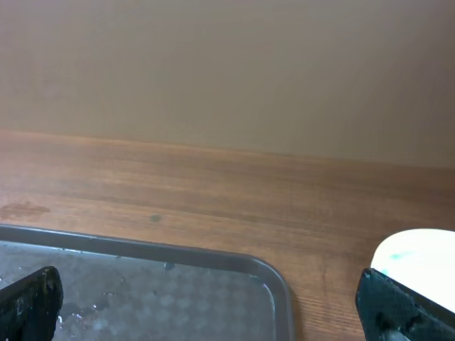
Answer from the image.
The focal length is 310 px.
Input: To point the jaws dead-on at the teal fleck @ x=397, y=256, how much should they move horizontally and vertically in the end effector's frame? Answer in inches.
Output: right 8.2 inches; down 6.2 inches
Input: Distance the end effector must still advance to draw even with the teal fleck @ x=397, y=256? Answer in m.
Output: 0.199 metres
